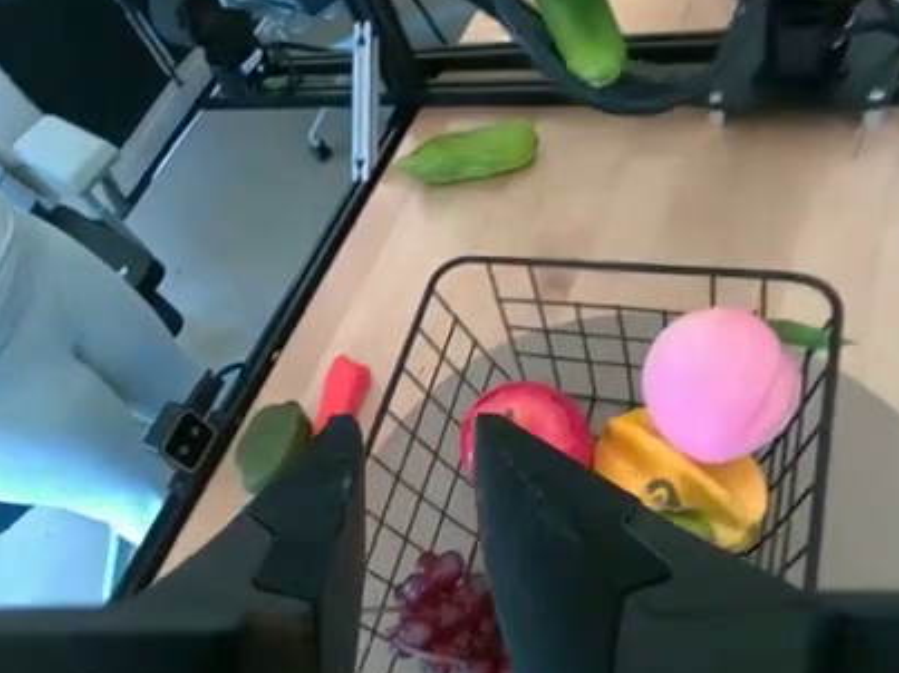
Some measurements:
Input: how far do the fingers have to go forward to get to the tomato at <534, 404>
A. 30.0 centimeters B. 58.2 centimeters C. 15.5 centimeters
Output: A
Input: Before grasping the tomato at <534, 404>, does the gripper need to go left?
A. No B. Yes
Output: A
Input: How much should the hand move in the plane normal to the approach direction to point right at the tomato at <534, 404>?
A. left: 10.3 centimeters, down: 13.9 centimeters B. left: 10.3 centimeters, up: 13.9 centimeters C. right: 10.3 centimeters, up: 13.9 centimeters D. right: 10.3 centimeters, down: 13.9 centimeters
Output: D
